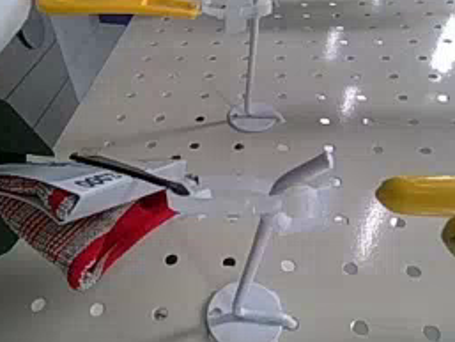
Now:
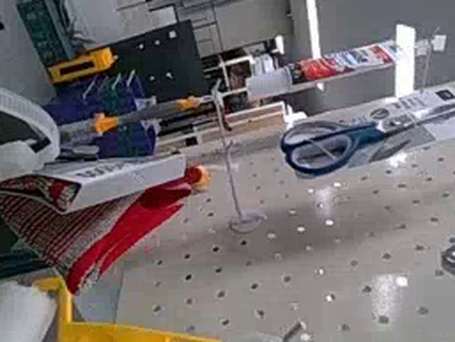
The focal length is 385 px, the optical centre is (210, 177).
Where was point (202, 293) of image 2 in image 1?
[198, 41]
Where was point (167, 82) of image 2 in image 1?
out of view
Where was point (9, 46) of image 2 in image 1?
out of view
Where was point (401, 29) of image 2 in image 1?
out of view
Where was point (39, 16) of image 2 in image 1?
out of view
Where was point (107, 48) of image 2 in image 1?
out of view
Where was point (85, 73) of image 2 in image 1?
out of view
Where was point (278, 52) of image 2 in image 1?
out of view
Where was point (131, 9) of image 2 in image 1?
out of view
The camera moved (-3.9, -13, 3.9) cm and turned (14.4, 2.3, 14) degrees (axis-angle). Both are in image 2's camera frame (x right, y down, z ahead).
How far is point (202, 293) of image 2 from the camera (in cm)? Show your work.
Match in image 1: (198, 41)
Lens distortion: small
Corrected for the turn = (198, 41) rotated by (-14.4, -2.3, -14) degrees = (164, 150)
Disparity in y = 150 − 293 = -143 px
Pixels from centre = 150 − 177 = -27 px
Depth = (focal length × move down − pixels from centre × move ahead) / disparity = (385 × (-13) − (-27) × 3.9) / (-143) = (-5005 − (-105.3)) / (-143) = -4899.7 / (-143) = 34.3 cm
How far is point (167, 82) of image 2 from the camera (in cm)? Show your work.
Match in image 1: out of view, so can't triangulate
Depth by eye ≈ 318.9 cm
